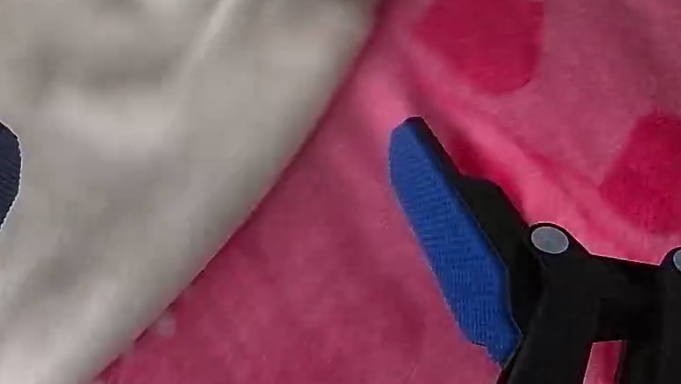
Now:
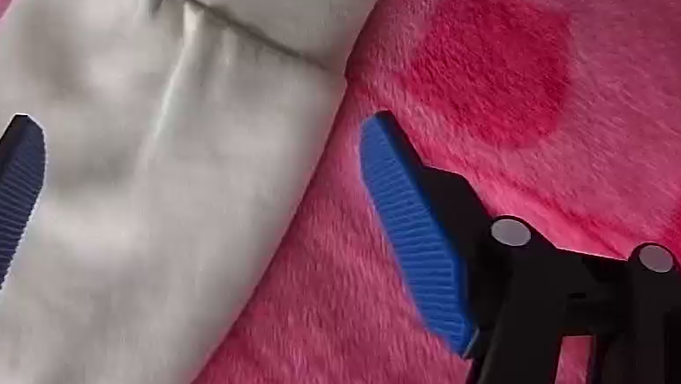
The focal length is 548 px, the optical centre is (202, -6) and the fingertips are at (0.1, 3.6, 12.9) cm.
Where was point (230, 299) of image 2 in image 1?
[248, 194]
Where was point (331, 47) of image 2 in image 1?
out of view
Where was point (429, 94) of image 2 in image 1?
[436, 44]
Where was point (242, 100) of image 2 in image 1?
[288, 23]
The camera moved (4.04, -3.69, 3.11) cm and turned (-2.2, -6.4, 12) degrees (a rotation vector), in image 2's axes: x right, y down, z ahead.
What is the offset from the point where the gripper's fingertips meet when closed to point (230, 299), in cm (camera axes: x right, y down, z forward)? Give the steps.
Match in image 1: (248, 194)
Lens distortion: too large to triangulate
Estimated depth ≈ 14.7 cm
Right of the camera ≈ 0.8 cm
Down from the camera ≈ 9.2 cm
Offset = (right, down, depth) - fingertips = (0.8, 9.2, 14.7) - (0.1, 3.6, 12.9) = (0.7, 5.6, 1.8) cm
Is that point where the fingertips would close? no
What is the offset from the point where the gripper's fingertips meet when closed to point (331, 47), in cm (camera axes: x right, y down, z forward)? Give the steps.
Match in image 1: out of view, so can't triangulate
Estimated depth ≈ 15.4 cm
Right of the camera = (x - centre x) · depth / focal length = (331 - 202) · 15.4 / 548 = 3.6 cm
Down from the camera = (y - centre y) · depth / focal length = (47 - (-6)) · 15.4 / 548 = 1.5 cm
Offset = (right, down, depth) - fingertips = (3.6, 1.5, 15.4) - (0.1, 3.6, 12.9) = (3.5, -2.1, 2.5) cm
Is that point where the fingertips would close? no
